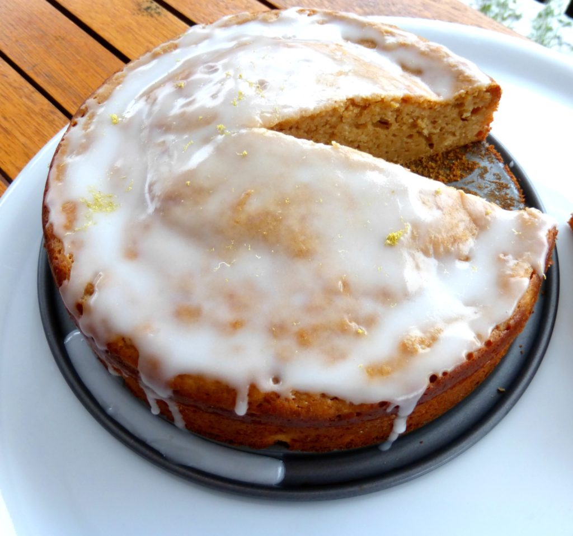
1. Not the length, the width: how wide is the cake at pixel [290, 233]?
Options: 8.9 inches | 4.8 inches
8.9 inches
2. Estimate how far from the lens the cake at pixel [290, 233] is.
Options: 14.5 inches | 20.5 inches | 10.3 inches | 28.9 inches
14.5 inches
